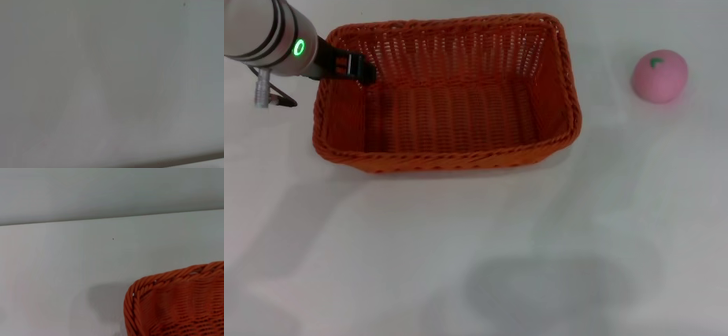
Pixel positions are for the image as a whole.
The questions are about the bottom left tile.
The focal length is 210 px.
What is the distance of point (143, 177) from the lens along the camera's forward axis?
35.8 cm

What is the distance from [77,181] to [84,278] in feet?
0.520

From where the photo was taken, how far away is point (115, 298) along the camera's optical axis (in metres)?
0.303

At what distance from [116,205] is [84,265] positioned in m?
0.141

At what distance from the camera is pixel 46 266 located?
0.330 meters

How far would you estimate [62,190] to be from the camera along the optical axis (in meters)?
0.361

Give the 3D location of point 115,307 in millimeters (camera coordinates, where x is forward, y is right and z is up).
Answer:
(297, 9, -76)

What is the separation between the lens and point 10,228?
0.377 metres

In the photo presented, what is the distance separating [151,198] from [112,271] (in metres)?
0.163

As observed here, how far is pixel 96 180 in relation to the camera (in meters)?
0.351

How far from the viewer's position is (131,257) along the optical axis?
13.38 inches

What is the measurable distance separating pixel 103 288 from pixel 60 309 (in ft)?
0.220

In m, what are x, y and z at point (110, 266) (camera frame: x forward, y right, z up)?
(0.331, 0.001, -0.021)

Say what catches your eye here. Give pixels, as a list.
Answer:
- orange basket (174, 305)

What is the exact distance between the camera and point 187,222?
377 millimetres
